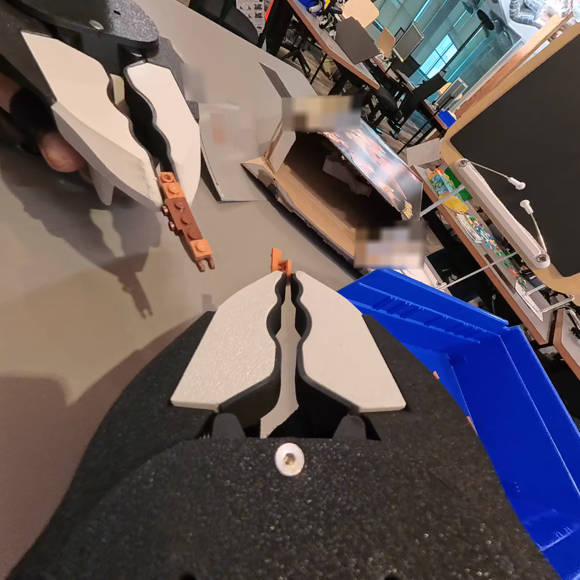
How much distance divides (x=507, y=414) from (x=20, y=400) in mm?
486

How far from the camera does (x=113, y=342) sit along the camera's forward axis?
17.2 cm

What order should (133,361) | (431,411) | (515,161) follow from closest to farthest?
(431,411)
(133,361)
(515,161)

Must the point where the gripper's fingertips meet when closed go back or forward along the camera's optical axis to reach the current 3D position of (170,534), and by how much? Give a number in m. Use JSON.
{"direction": "back", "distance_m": 0.104}

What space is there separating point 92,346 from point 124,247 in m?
0.086

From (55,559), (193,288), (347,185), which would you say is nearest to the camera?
(55,559)

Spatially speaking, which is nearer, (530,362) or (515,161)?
(530,362)

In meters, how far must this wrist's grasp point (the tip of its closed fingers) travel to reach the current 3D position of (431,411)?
0.098

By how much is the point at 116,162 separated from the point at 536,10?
8005mm

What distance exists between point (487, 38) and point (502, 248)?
628.8 centimetres

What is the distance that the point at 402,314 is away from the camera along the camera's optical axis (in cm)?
28.5

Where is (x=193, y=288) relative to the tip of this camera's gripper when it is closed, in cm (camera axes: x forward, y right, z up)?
(7.9, -8.8, -0.7)

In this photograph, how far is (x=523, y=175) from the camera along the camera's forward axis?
37.5 cm

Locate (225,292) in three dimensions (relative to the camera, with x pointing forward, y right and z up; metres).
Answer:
(0.239, -0.063, -0.002)

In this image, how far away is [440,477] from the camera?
5.1 cm

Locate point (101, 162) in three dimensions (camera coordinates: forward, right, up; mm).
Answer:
(111, -86, 58)

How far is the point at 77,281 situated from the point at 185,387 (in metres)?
0.172

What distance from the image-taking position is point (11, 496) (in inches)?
4.75

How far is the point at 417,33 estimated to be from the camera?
3187 millimetres

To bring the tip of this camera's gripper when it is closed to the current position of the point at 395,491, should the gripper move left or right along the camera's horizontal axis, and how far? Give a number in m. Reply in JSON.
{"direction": "right", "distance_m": 0.020}

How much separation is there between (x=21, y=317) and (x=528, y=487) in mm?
519

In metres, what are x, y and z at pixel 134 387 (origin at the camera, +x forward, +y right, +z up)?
(0.067, -0.043, -0.027)

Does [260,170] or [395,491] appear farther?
[260,170]

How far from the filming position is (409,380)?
71mm

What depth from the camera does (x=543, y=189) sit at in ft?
1.192

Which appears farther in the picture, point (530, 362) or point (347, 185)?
point (347, 185)

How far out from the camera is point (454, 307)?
279 mm
